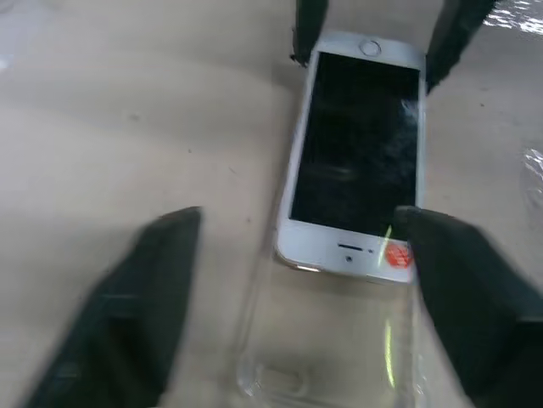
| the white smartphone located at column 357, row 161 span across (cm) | 5.3 |
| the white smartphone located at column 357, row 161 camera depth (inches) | 5.4 |
